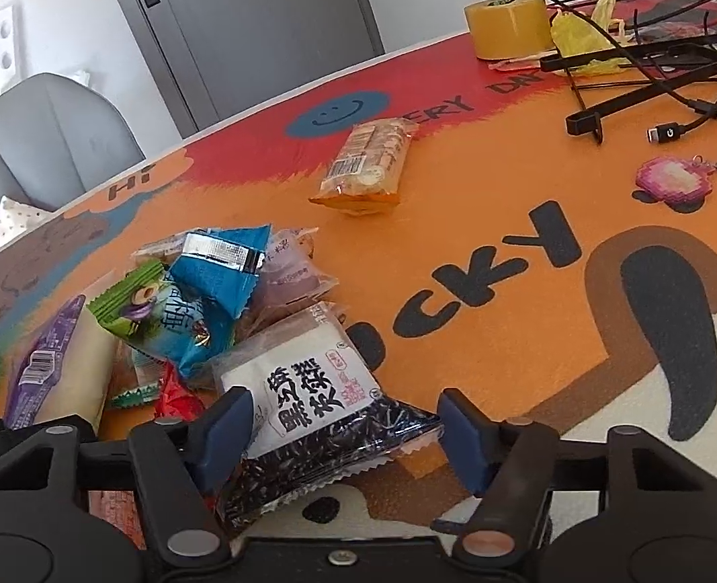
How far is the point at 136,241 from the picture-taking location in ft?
1.157

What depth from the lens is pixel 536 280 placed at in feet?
0.672

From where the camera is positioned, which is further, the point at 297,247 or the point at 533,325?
the point at 297,247

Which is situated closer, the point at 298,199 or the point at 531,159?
the point at 531,159

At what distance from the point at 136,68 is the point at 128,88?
0.270ft

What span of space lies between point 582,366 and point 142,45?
1.894m

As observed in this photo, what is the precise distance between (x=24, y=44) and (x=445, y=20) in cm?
149.7

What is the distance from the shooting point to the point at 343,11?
1.753 meters

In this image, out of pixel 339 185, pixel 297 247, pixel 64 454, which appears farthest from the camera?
pixel 339 185

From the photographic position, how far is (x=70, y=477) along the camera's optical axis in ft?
0.226

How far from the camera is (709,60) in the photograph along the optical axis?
0.312 meters

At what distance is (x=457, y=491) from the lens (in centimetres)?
14.7

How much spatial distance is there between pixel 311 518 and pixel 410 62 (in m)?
0.462

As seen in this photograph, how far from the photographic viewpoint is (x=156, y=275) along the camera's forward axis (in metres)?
0.201

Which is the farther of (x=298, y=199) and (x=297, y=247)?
(x=298, y=199)

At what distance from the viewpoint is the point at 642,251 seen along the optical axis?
19.6cm

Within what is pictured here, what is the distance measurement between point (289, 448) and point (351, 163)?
0.189 metres

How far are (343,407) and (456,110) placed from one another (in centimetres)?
28.9

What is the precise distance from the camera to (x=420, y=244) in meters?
0.246

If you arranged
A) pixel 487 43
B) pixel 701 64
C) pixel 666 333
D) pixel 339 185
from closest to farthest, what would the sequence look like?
pixel 666 333 < pixel 339 185 < pixel 701 64 < pixel 487 43

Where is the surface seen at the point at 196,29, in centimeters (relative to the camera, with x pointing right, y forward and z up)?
(-59.5, 160.9, 96.9)

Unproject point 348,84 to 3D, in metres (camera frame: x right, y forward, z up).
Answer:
(-0.009, 0.481, 0.210)

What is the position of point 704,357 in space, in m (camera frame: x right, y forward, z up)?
(0.125, 0.149, -0.024)
